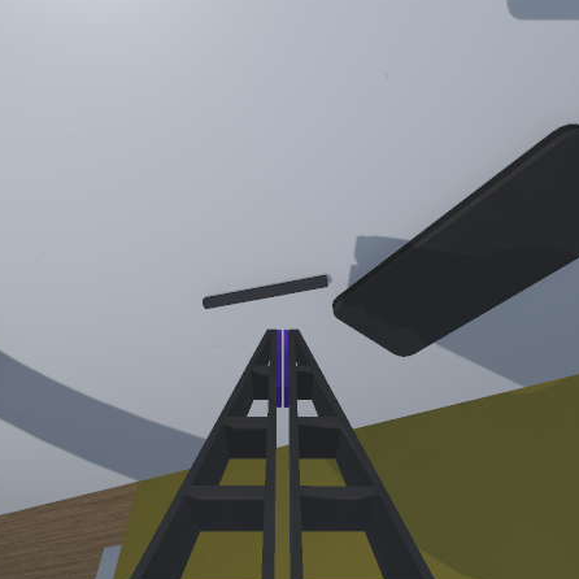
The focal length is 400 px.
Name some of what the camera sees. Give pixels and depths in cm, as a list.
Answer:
- phone (493, 243): 20.1 cm

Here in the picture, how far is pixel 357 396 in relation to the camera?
31.1 centimetres

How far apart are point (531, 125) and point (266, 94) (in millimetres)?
113

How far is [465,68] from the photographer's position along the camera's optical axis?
0.153m

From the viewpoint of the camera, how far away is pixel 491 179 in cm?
18.4

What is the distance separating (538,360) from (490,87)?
0.200 metres

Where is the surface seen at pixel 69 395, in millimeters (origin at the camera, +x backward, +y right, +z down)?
(-308, -168, 80)

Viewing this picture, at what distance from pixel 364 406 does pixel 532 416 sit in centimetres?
41.5

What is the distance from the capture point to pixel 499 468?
0.575m

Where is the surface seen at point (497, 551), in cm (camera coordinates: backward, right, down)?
(-51.8, 26.0, 32.5)

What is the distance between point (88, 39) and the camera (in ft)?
0.476

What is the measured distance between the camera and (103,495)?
2.158 meters

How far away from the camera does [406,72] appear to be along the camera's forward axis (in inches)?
6.06

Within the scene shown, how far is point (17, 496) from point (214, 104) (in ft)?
1.601

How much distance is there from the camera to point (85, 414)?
1.072 ft
